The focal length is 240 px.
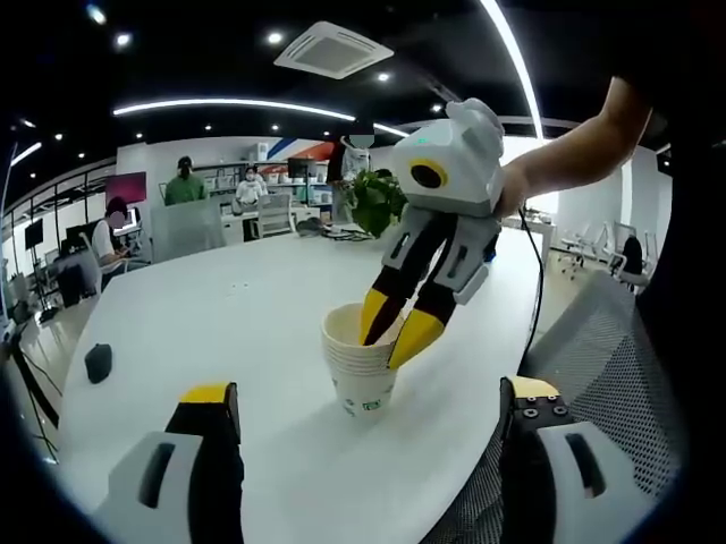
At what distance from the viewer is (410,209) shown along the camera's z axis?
0.206m

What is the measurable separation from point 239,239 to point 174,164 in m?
2.991

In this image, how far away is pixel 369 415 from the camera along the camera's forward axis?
0.694 feet

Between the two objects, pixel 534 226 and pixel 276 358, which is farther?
pixel 534 226

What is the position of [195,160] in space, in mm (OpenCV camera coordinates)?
(-3632, -2340, 3686)

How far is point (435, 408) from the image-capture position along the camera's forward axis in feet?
0.753

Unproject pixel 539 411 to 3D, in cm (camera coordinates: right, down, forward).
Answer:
(6.7, 5.5, 6.3)

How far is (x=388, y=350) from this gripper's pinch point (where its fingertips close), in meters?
0.055

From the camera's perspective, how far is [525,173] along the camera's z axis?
0.618 ft

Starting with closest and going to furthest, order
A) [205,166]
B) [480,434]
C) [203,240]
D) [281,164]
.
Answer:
[480,434] → [203,240] → [205,166] → [281,164]

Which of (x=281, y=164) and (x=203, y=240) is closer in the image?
(x=203, y=240)

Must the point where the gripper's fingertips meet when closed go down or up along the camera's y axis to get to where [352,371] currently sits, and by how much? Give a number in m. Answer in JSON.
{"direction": "down", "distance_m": 0.029}

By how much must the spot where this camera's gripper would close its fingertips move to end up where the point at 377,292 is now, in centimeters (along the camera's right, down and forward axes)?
(1.0, -3.3, 6.5)

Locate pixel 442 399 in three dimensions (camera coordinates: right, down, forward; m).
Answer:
(0.087, 0.150, 0.242)

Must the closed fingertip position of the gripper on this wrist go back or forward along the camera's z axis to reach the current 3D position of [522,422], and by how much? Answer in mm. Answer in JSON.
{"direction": "back", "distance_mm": 64}

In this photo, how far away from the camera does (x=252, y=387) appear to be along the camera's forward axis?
0.251 m

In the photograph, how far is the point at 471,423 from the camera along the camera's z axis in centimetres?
20.3

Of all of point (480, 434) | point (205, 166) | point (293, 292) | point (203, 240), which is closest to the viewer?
point (480, 434)

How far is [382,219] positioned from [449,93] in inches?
171.43

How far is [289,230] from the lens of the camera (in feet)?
9.951

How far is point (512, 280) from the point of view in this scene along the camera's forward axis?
599 millimetres

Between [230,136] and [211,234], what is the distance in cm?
464.6

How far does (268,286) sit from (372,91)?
4.488 meters

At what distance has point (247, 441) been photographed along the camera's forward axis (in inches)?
6.89

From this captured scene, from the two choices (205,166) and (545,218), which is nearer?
(545,218)

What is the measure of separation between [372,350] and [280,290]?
0.426m

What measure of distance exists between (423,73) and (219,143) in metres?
4.385
